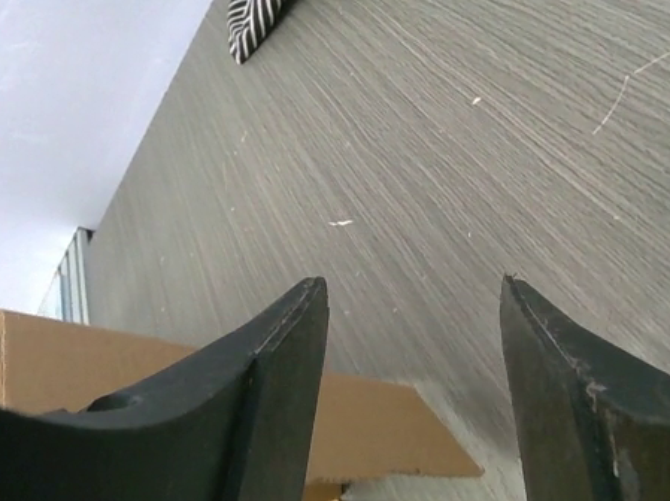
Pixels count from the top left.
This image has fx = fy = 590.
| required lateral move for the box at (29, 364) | Left |
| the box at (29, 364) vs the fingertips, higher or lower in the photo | Lower |
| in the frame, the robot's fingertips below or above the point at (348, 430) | Above |
